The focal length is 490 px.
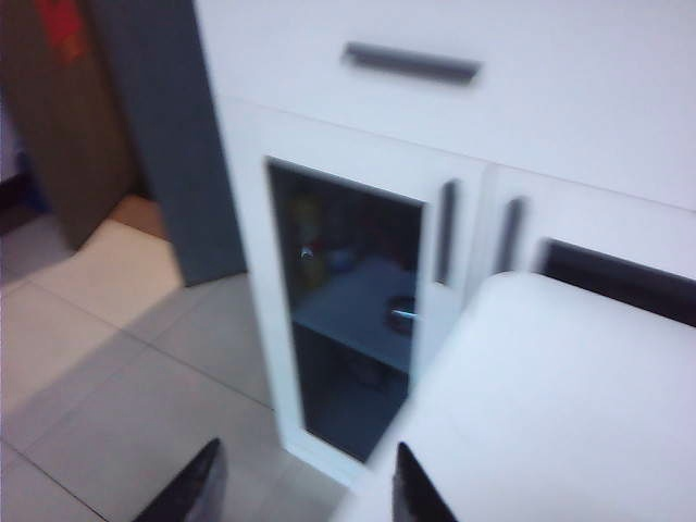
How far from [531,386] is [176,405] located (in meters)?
1.122

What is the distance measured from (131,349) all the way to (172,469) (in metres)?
0.434

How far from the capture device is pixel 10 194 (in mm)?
2004

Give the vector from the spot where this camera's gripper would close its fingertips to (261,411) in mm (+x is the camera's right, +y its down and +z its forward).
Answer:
(-236, 366, 1215)

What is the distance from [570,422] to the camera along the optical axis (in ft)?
1.331

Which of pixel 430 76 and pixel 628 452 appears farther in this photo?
pixel 430 76

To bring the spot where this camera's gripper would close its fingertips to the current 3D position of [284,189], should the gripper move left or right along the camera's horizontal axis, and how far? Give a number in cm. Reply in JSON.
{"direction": "left", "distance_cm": 9.7}

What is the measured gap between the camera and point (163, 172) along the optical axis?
1405 millimetres

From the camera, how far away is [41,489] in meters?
1.141

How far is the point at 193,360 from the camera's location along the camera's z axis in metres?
1.440

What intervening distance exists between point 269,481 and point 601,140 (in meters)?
1.041

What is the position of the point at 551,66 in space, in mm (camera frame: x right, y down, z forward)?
(177, -172, 445)

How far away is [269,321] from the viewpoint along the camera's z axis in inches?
37.41

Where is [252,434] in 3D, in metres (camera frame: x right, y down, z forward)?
(-0.257, 0.445, 1.259)

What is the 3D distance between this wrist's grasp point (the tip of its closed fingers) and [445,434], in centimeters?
33.0

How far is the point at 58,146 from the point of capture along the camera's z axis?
1.782 m

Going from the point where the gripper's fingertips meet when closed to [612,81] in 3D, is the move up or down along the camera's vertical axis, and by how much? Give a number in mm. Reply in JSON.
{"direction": "up", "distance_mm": 190}

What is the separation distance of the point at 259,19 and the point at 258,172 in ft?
0.710

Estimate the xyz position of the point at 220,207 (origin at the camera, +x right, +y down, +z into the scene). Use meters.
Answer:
(-0.416, -0.162, 1.536)

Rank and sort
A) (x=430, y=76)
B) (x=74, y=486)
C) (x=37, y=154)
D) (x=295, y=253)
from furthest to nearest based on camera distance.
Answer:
(x=37, y=154), (x=74, y=486), (x=295, y=253), (x=430, y=76)

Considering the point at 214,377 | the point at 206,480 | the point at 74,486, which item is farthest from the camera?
the point at 214,377

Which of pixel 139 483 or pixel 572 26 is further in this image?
pixel 139 483

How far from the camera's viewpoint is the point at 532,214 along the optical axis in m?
0.533

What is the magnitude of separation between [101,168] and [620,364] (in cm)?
203.7

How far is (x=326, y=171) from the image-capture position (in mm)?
658

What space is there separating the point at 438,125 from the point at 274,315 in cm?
52.7

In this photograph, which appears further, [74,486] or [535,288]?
[74,486]
